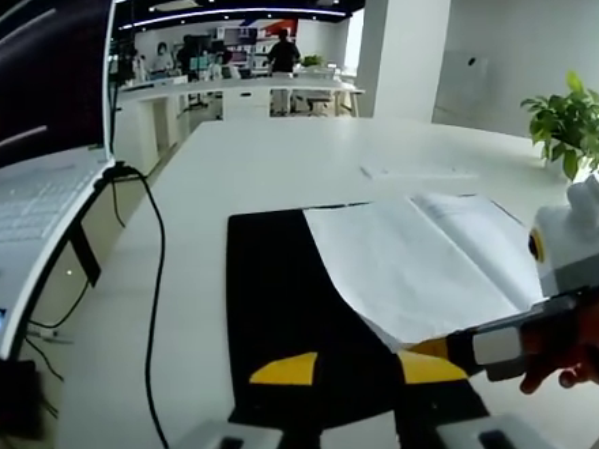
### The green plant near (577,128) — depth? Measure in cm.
I'd estimate 51.7 centimeters.

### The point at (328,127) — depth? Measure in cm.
I'd estimate 91.6 centimeters.

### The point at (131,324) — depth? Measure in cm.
I'd estimate 25.5 centimeters.

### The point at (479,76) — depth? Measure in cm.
I'd estimate 251.1 centimeters.

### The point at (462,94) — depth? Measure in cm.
I'd estimate 286.1 centimeters.

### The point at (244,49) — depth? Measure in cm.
I'd estimate 429.0 centimeters.

